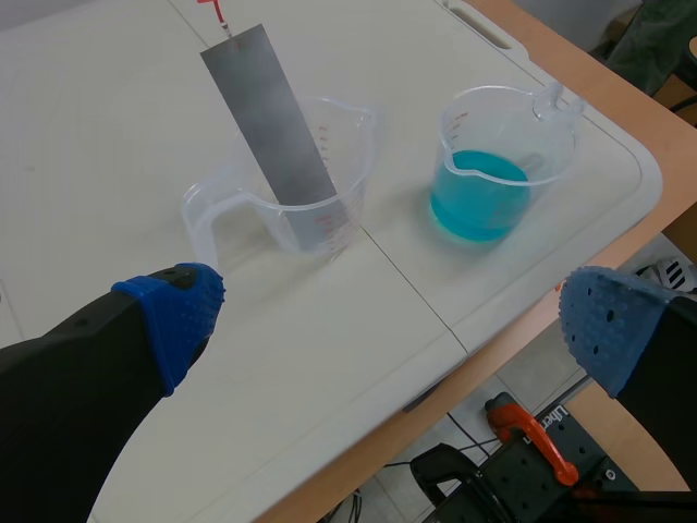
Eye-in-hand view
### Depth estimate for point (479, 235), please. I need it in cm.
approximately 33.2cm

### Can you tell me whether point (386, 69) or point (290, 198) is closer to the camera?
point (290, 198)

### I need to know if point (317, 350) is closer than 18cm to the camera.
no

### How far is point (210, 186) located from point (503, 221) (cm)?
approximately 23.2cm

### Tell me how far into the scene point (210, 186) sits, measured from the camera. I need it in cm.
approximately 34.9cm

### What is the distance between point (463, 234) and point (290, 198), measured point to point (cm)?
approximately 13.6cm

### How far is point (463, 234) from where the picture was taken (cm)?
approximately 33.5cm

